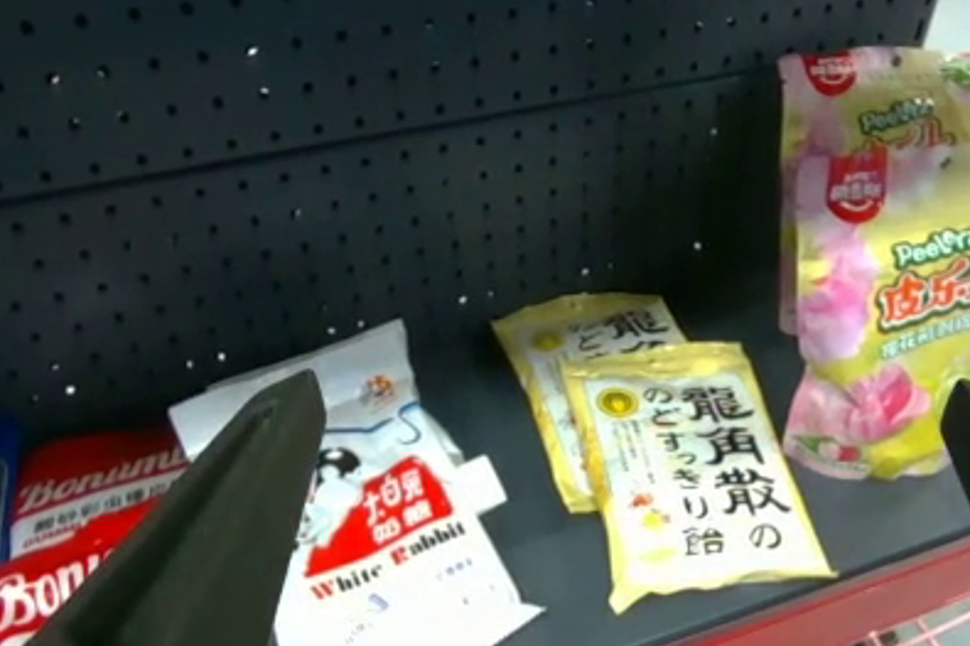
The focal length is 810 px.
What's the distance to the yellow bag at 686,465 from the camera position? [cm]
Approximately 49.2 cm
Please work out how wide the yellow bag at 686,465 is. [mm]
Approximately 123 mm
